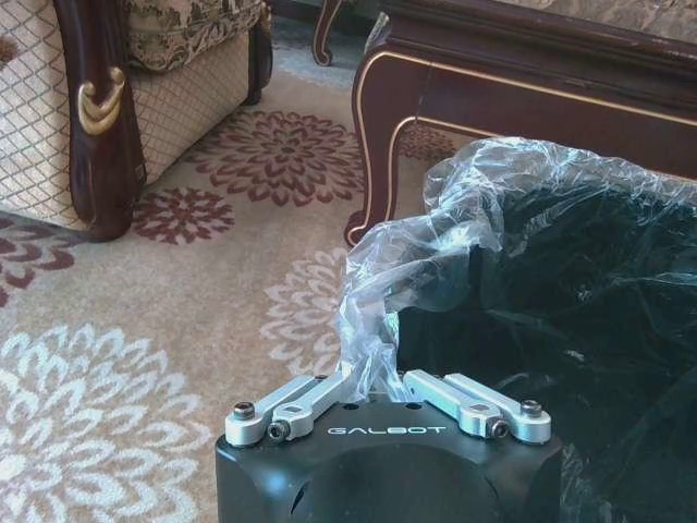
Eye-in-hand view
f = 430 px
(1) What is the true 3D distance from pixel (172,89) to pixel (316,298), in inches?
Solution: About 21.4 in.
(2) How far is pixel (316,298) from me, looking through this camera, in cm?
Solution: Depth: 81.2 cm.
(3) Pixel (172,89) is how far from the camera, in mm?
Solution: Its depth is about 905 mm.
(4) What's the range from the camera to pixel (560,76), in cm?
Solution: Maybe 66.2 cm.
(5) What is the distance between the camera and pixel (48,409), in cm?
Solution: Looks like 57.1 cm.
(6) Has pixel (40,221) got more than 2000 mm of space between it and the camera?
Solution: No.
